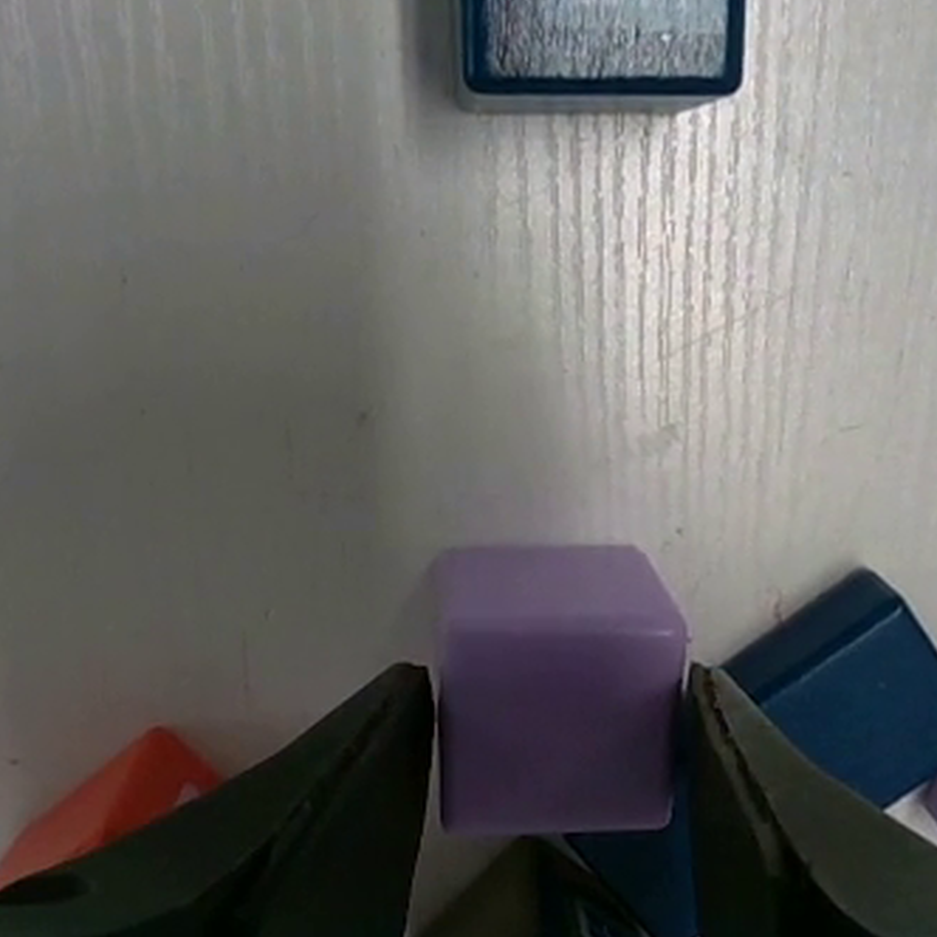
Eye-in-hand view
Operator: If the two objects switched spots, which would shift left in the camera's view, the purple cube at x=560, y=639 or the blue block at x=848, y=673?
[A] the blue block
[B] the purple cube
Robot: [A]
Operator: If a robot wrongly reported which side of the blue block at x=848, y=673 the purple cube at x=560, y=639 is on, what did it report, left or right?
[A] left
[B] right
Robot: [B]
